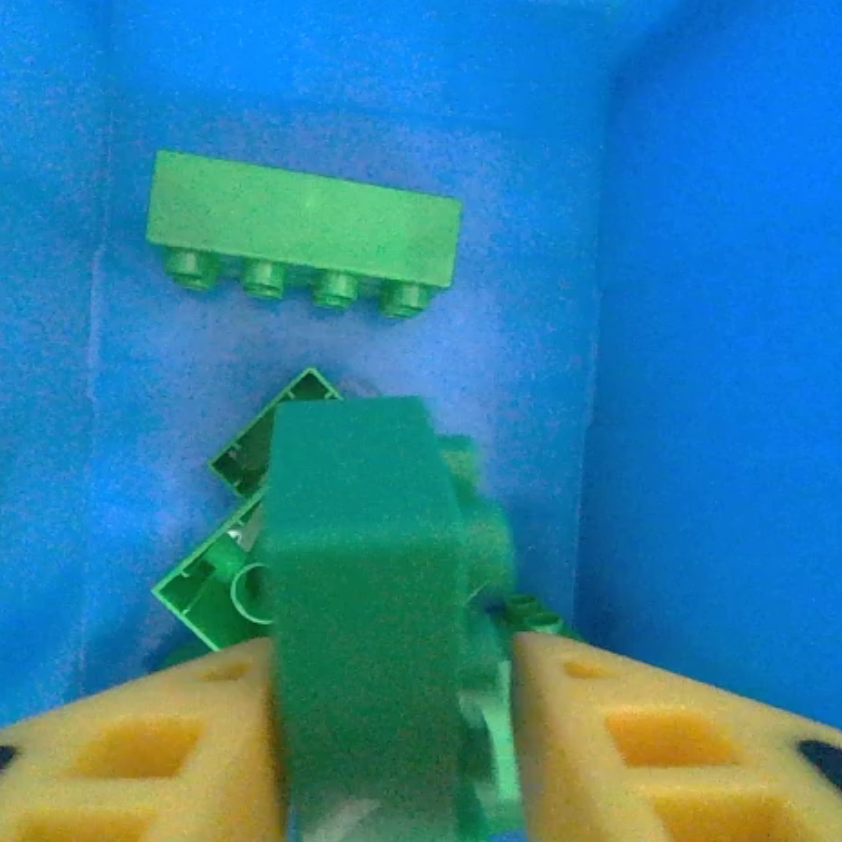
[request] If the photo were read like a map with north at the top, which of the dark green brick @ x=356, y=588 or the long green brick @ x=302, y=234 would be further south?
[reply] the dark green brick
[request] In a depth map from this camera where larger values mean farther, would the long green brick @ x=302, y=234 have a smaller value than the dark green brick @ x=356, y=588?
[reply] no
